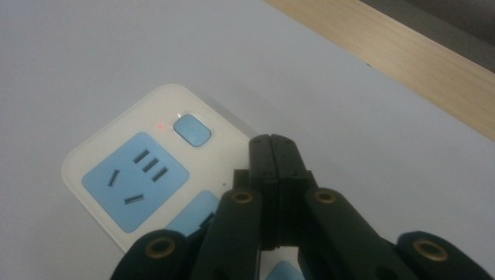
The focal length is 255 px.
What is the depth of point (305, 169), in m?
0.083
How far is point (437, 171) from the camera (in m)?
0.154
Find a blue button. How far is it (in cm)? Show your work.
Position in the image: (192, 128)
Endpoints: (184, 138), (200, 121)
Apparent size = sqrt((200 - 184)^2 + (138 - 121)^2) = 23 px
Real size ≈ 1.1 cm
Depth = focal length * real size / apparent size = 255 * 1.1 / 23 = 12.2 cm
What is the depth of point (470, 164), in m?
0.158
